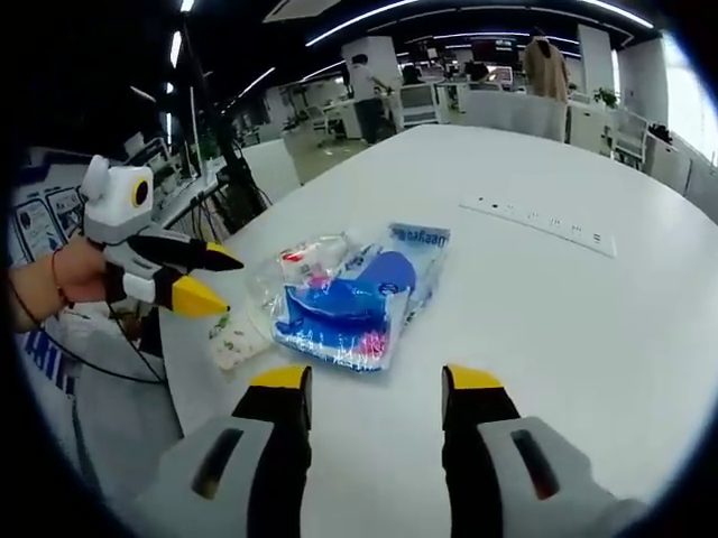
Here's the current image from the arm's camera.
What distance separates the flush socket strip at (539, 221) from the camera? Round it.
About 32 cm.
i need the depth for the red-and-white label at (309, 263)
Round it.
It's 30 cm away.
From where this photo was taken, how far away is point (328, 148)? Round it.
Approximately 396 cm.
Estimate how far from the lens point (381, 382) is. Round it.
That's 21 cm.
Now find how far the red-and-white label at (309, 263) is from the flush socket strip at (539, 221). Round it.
~37 cm
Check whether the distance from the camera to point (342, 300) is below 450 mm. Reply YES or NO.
YES
